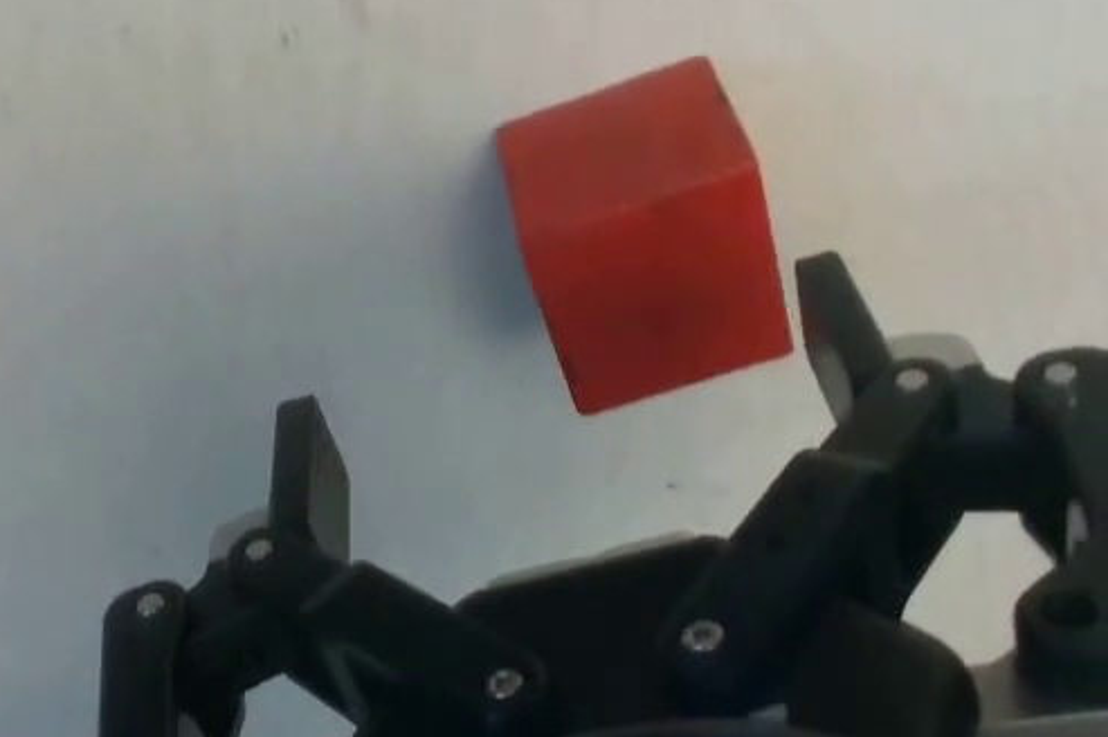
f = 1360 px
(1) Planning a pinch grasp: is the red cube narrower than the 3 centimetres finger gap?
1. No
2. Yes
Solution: 1
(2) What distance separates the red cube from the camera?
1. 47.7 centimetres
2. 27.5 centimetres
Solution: 2
